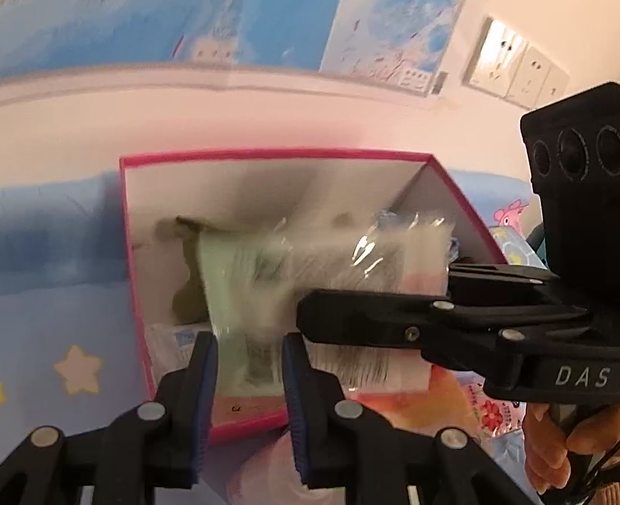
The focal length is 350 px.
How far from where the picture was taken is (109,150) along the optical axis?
23.5 cm

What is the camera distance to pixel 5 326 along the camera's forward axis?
19.1cm

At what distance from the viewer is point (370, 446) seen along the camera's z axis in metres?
0.067

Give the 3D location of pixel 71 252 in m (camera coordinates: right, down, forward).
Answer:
(-0.193, 0.000, 0.241)

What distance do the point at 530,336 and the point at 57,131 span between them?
294 mm

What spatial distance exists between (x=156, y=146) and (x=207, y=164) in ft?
0.192

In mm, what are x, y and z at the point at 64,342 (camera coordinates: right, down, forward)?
(-176, 67, 205)

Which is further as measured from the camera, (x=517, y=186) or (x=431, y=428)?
(x=517, y=186)

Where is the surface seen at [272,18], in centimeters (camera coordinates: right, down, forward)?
(-2.0, -16.7, 21.3)

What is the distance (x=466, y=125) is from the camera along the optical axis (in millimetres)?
390

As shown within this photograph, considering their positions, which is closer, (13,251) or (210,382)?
(210,382)

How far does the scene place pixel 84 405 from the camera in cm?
18.4

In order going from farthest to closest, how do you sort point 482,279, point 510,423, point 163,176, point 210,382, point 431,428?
1. point 510,423
2. point 163,176
3. point 431,428
4. point 482,279
5. point 210,382

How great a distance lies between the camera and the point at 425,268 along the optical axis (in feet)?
0.450

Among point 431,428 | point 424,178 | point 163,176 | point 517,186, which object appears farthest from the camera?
point 517,186

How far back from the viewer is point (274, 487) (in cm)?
11.4

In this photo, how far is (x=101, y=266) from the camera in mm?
256

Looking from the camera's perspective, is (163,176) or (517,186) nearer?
(163,176)

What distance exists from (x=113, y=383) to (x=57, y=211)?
140mm

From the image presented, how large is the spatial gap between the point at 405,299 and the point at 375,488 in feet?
0.217

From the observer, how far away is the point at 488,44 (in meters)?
0.298

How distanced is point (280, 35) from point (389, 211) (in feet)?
0.712

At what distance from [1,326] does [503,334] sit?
30.6 cm
